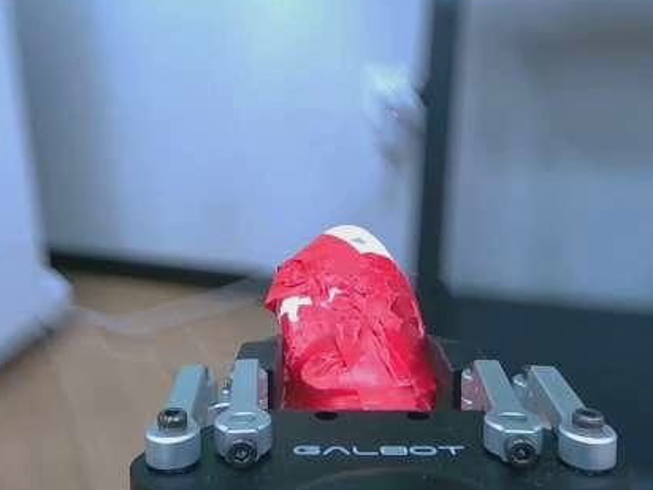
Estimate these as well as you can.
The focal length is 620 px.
Question: What's the straight distance from the spot at pixel x=203, y=297 over to the spot at pixel x=141, y=368? Give it in meters.
Answer: About 0.248 m

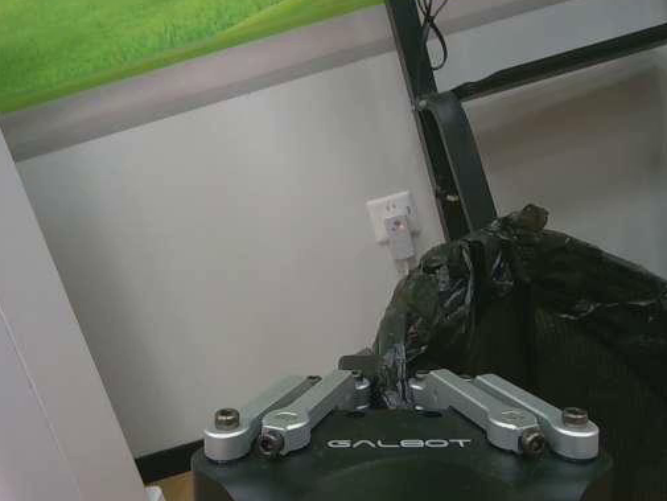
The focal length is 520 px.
Question: What's the straight distance from the spot at pixel x=87, y=77 over to the spot at pixel x=375, y=142? Give it in meters.
Answer: About 0.533 m

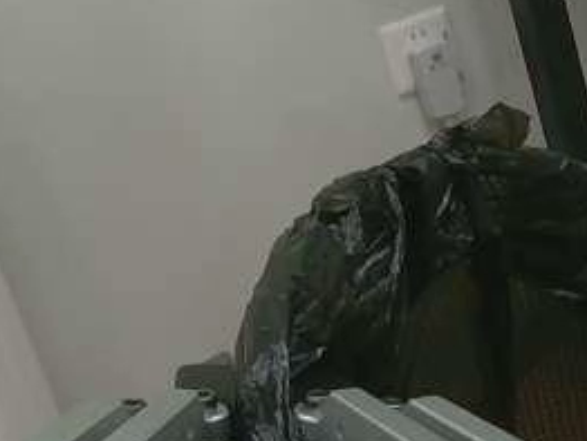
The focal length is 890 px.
Question: What's the straight distance from the spot at pixel x=39, y=256 over to the spot at pixel x=236, y=184? Give it in meters.
Answer: About 0.240 m

